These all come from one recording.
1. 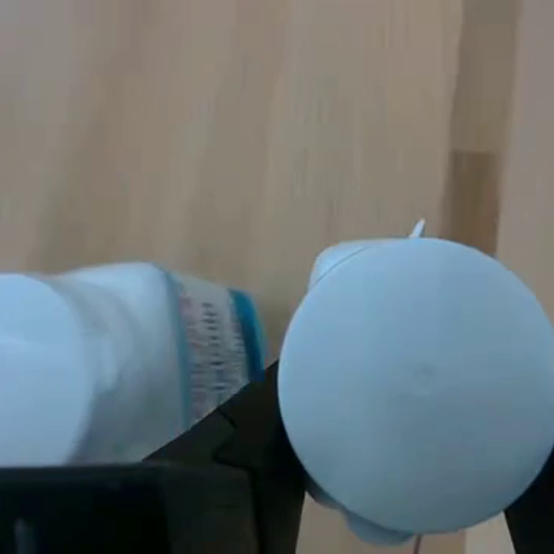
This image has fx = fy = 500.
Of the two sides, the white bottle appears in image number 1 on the right.
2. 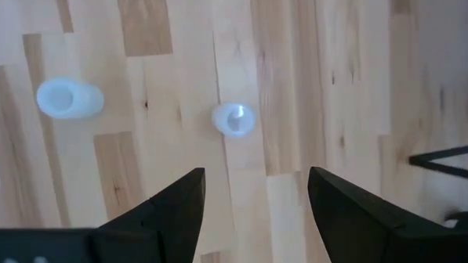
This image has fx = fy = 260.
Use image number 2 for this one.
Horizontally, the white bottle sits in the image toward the left.
